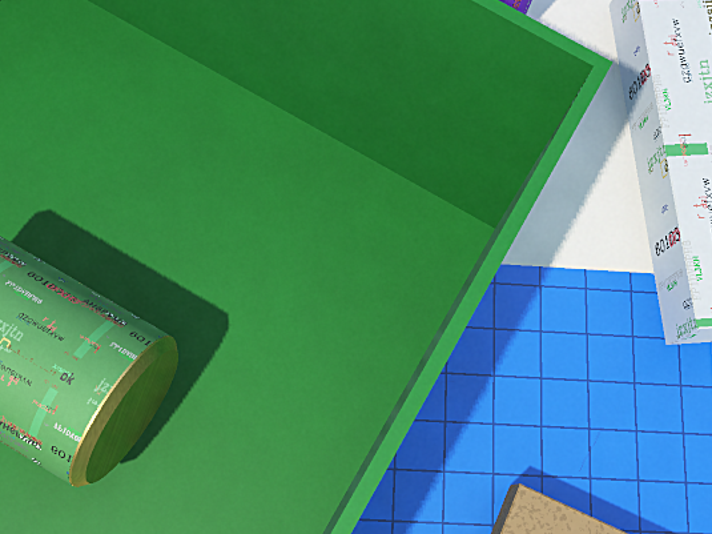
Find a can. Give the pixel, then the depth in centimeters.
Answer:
(19, 350), 34.3 centimeters

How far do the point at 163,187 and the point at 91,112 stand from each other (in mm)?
57

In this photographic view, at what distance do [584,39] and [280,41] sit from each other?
18.9 centimetres

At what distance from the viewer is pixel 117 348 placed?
1.150 ft

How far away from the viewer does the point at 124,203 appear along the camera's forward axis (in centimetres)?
44.0

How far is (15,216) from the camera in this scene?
43.6 cm

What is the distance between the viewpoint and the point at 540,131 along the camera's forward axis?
0.338 metres

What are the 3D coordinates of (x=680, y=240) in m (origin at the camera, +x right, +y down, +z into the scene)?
(0.157, -0.013, 0.409)

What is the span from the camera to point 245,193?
0.444m

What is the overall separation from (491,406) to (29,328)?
215mm

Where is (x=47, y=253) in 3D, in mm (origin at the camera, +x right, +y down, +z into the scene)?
(-153, -7, 431)

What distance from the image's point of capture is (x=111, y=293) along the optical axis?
0.427 m

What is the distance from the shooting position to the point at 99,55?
0.463 meters

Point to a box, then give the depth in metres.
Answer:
(692, 157), 0.420 metres

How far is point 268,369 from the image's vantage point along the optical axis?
419 mm

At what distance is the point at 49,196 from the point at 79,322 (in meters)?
0.112
